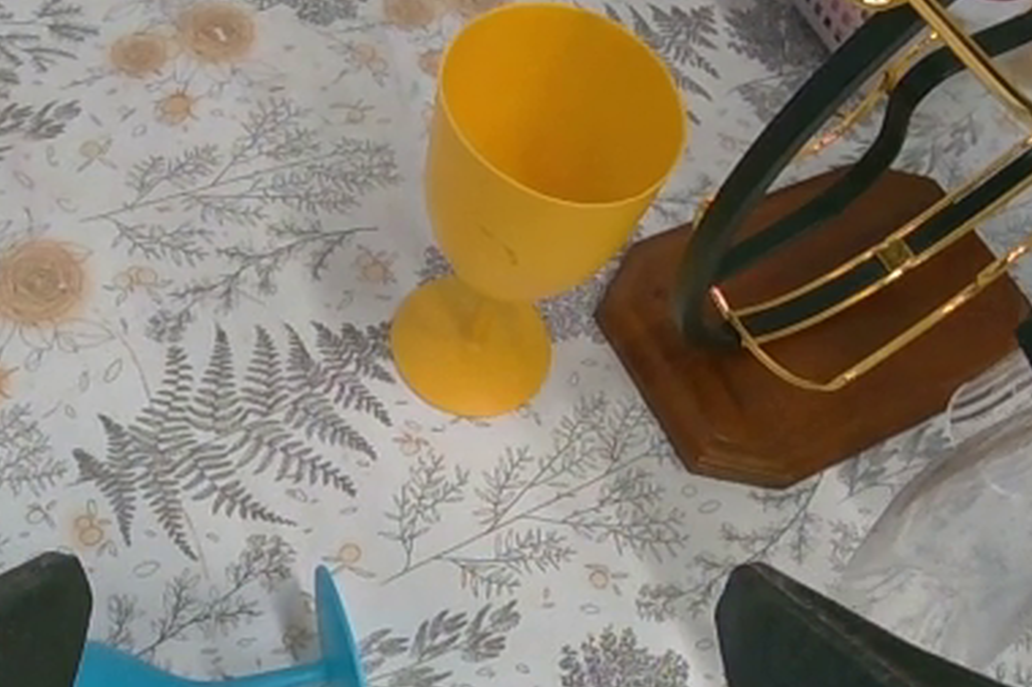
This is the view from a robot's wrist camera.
the yellow goblet - width:
7.0 centimeters
sensor-to-yellow goblet distance:
38.7 centimeters
